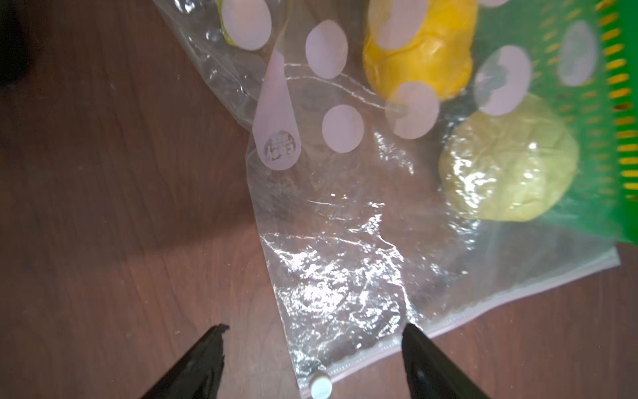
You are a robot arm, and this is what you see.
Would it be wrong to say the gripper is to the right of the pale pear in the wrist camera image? Yes.
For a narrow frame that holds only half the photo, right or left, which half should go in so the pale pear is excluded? Left.
